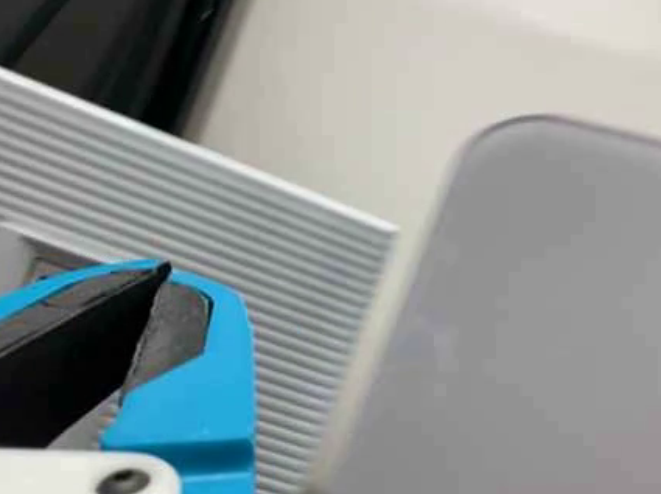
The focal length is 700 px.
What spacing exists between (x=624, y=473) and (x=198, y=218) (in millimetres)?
253

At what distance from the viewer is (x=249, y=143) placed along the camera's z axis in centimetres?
80.4

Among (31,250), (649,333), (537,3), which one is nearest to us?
(649,333)

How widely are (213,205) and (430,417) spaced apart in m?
0.173

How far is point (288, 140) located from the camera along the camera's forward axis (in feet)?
2.595

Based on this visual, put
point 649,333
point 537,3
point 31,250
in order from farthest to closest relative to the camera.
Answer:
point 537,3 > point 31,250 > point 649,333

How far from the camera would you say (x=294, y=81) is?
0.798m

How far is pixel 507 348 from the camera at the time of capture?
30.6cm

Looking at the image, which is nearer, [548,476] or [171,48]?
[548,476]

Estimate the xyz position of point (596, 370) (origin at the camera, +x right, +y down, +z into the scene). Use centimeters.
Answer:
(11.4, 5.3, 29.6)

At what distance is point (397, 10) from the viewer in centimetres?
77.4

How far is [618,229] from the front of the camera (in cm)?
29.9

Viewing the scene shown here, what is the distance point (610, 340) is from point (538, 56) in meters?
0.500

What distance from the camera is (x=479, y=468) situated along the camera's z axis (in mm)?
305

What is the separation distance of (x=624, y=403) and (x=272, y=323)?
0.204 meters

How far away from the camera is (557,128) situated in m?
0.309

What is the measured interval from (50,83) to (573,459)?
0.595m

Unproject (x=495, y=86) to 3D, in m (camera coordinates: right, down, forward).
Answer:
(0.175, -0.171, 0.732)

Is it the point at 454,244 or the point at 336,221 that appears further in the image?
the point at 336,221

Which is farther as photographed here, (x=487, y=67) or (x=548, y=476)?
(x=487, y=67)

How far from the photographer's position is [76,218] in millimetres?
398

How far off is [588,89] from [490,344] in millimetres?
486

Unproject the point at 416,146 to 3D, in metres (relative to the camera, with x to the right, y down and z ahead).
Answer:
(0.092, -0.108, 0.748)
